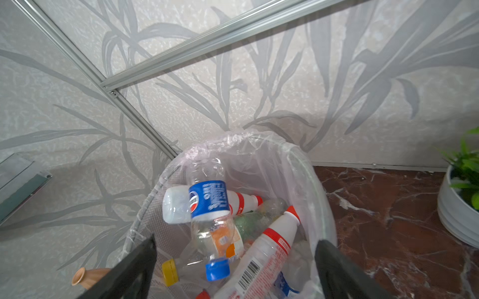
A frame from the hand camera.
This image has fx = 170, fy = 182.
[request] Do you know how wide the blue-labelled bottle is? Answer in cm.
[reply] I'd put it at 6.2 centimeters.
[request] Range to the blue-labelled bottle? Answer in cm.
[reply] Estimated at 24.8 centimeters.
